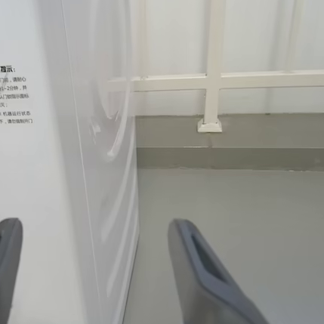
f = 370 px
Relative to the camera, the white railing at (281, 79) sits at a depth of 40.8in.
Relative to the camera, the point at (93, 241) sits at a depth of 15.2in.
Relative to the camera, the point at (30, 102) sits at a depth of 10.2in.
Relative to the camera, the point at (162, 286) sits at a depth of 27.1in.
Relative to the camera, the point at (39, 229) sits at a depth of 12.4in.
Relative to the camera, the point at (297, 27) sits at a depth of 39.3in.
